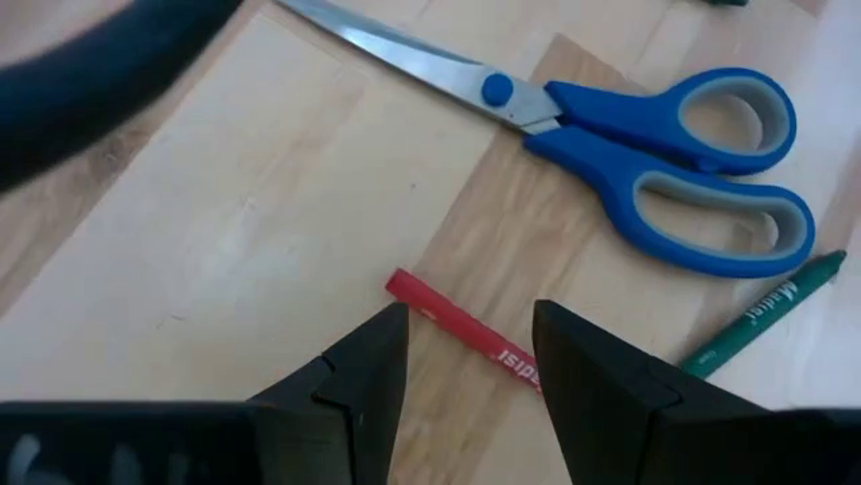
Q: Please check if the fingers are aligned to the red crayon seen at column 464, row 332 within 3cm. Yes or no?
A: Yes.
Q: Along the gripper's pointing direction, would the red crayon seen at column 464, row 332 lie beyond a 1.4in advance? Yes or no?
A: No.
